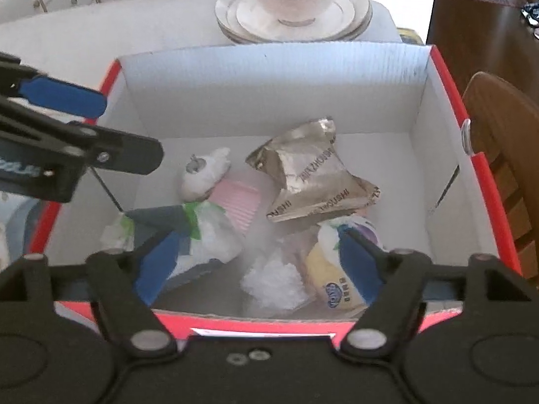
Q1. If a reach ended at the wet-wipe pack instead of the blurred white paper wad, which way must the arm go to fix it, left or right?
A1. right

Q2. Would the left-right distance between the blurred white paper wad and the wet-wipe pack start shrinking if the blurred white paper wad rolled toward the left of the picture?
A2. yes

